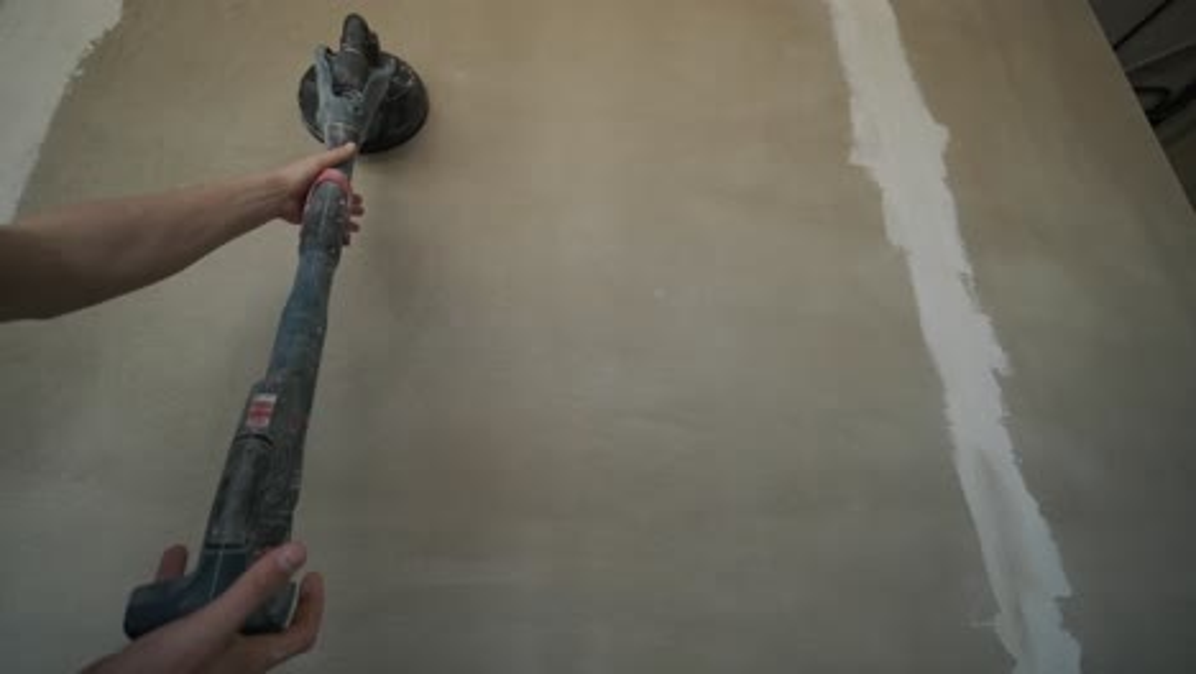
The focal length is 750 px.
How far is the round sanding head at (389, 111) located from the long-handled drywall sander at (290, 379)? A rough figure will do.
around 26 inches
Does the round sanding head surpass 4 inches in width?
yes
Depth comparison between the round sanding head and the long-handled drywall sander: which is farther?
the round sanding head
